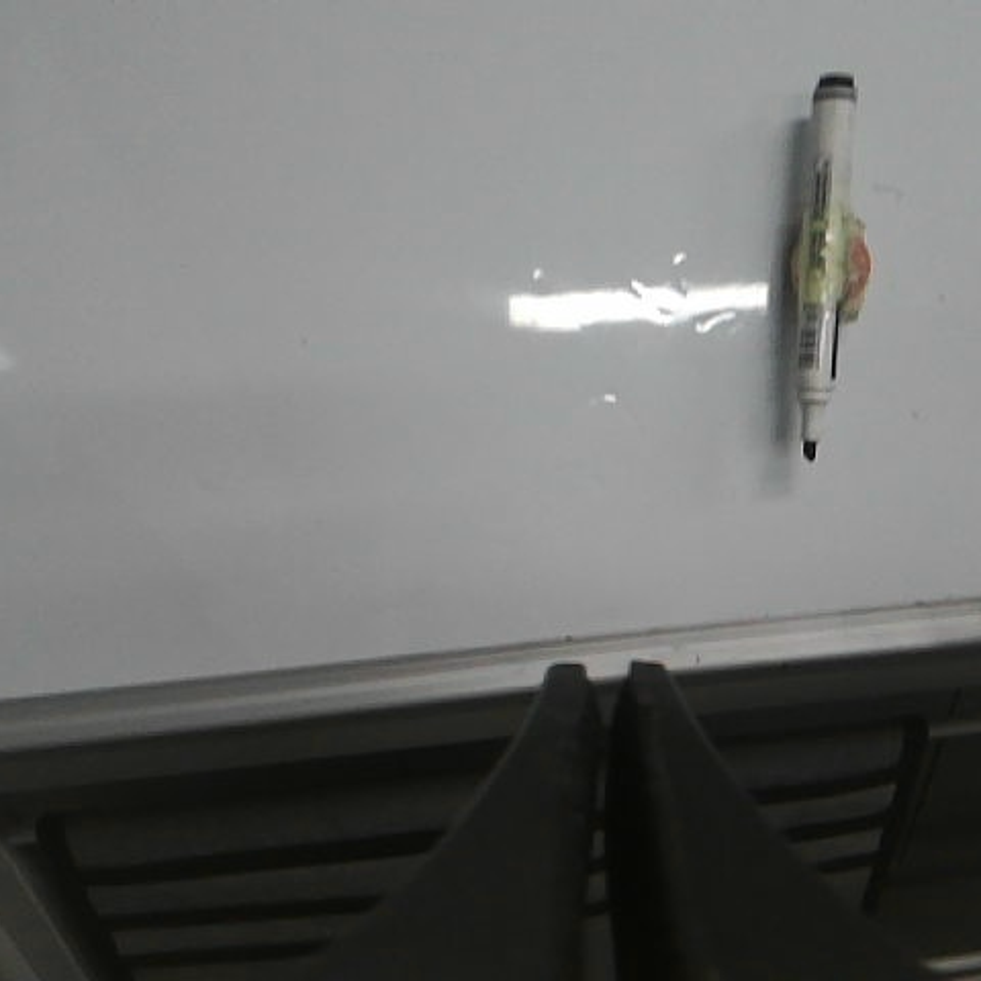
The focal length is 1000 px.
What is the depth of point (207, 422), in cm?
35.1
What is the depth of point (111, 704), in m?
0.36
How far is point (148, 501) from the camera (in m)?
0.35
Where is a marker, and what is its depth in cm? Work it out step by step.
Location: (824, 229)
Edges: (805, 456), (837, 75)
Apparent size = √((837 - 805)² + (456 - 75)²) = 382 px
Physical size ≈ 13.2 cm
Distance from the camera = focal length · physical size / apparent size = 1000 · 13.2 / 382 = 34.6 cm
